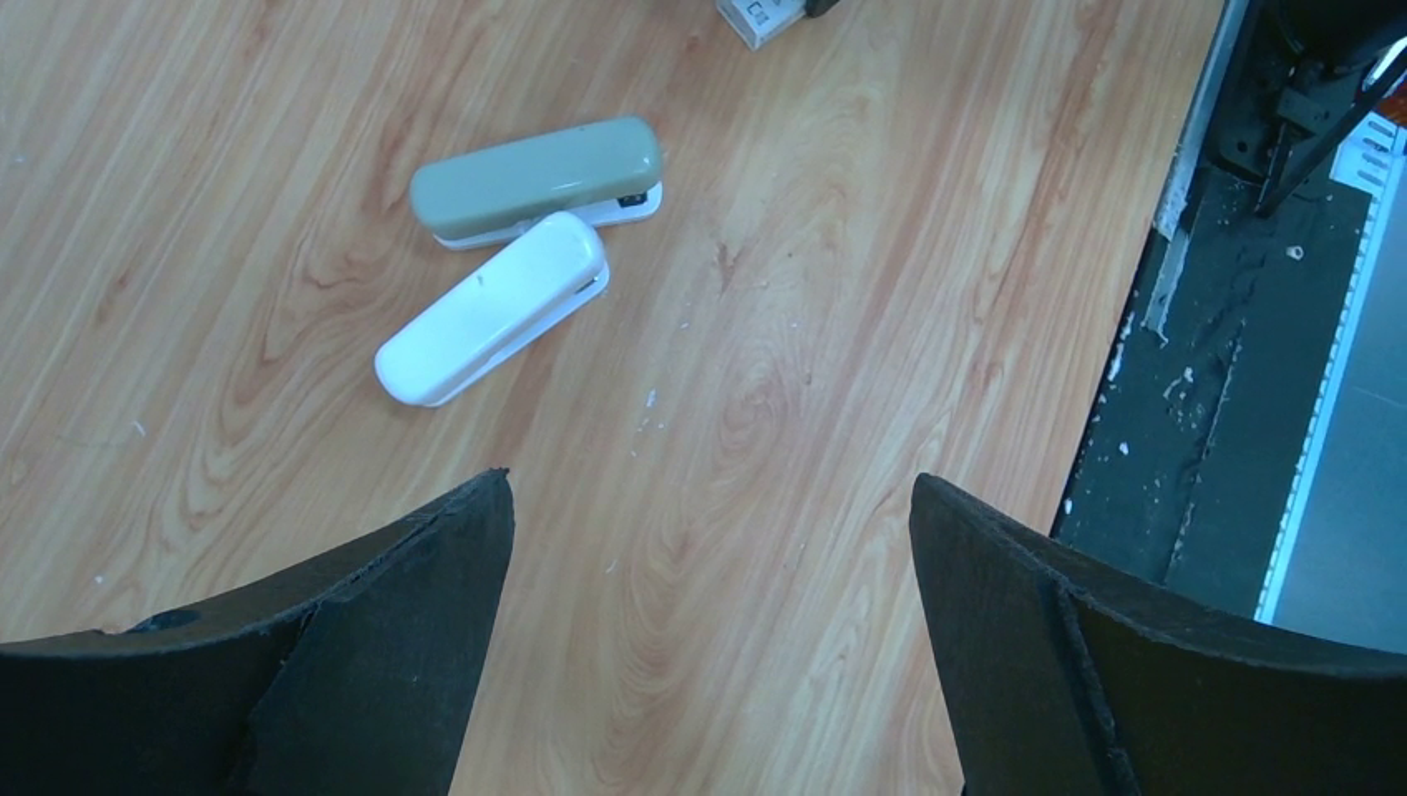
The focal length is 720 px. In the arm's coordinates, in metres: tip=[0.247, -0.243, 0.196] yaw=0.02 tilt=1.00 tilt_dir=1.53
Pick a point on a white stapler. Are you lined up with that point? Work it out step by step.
White stapler: at (491, 309)
Spot straight below the gripper: (668, 486)
Gap right in the picture ≈ -0.074 m
Gap up in the picture ≈ 0.068 m
Picture right, in the arm's axes = (cos(yaw), sin(yaw)) = (cos(0.02), sin(0.02)) = (1.000, 0.020)
Picture up, in the arm's axes = (-sin(yaw), cos(yaw)) = (-0.020, 1.000)
Move = gap right · picture right + gap up · picture up = -0.074 · (1.000, 0.020) + 0.068 · (-0.020, 1.000) = (-0.075, 0.067) m
Goal = tip + move = (0.247, -0.243) + (-0.075, 0.067) = (0.172, -0.176) m
Length of the move = √((-0.075)² + 0.067²) = 0.101 m
Lined up (within 0.02 m)? 0.101 ≥ 0.02, so no
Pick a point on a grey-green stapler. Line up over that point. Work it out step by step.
Grey-green stapler: at (535, 178)
Spot straight below the gripper: (668, 486)
Gap right in the picture ≈ -0.059 m
Gap up in the picture ≈ 0.123 m
Picture right, in the arm's axes = (cos(yaw), sin(yaw)) = (cos(0.02), sin(0.02)) = (1.000, 0.020)
Picture up, in the arm's axes = (-sin(yaw), cos(yaw)) = (-0.020, 1.000)
Move = gap right · picture right + gap up · picture up = -0.059 · (1.000, 0.020) + 0.123 · (-0.020, 1.000) = (-0.061, 0.122) m
Goal = tip + move = (0.247, -0.243) + (-0.061, 0.122) = (0.186, -0.121) m
Length of the move = √((-0.061)² + 0.122²) = 0.136 m
Lined up before moving (within 0.02 m)? 0.136 ≥ 0.02, so no
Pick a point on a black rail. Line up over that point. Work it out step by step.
Black rail: at (1228, 332)
Spot straight below the gripper: (668, 486)
Gap right in the picture ≈ 0.299 m
Gap up in the picture ≈ 0.085 m
Picture right, in the arm's axes = (cos(yaw), sin(yaw)) = (cos(0.02), sin(0.02)) = (1.000, 0.020)
Picture up, in the arm's axes = (-sin(yaw), cos(yaw)) = (-0.020, 1.000)
Move = gap right · picture right + gap up · picture up = 0.299 · (1.000, 0.020) + 0.085 · (-0.020, 1.000) = (0.297, 0.091) m
Goal = tip + move = (0.247, -0.243) + (0.297, 0.091) = (0.544, -0.152) m
Length of the move = √(0.297² + 0.091²) = 0.311 m
Lined up before moving (within 0.02 m)? 0.311 ≥ 0.02, so no
